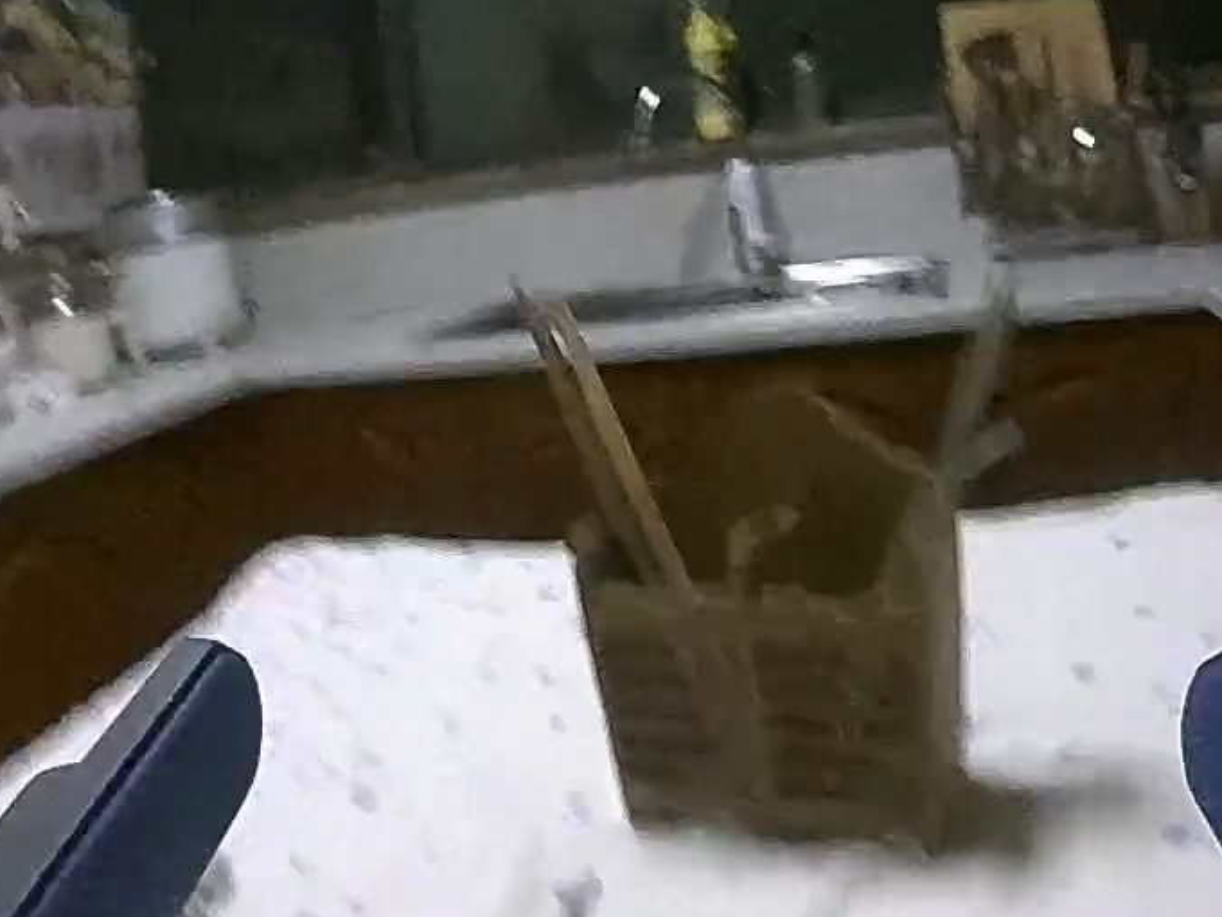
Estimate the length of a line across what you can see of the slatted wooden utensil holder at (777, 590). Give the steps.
Actual span ≈ 18.8 cm
Opposite edges: (772, 392), (777, 836)
Apparent span = √((777 − 772)² + (836 − 392)²) = 444 px
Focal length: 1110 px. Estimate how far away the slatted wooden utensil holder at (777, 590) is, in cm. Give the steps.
Depth = focal length × actual span ÷ apparent span = 1110 × 18.8 ÷ 444 = 47.0 cm
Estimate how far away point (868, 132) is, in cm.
194.2
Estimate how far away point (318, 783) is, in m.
0.501
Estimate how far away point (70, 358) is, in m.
1.541
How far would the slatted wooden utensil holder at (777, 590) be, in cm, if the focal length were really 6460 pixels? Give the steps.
Depth = focal length × actual span ÷ apparent span = 6460 × 18.8 ÷ 444 = 273.5 cm
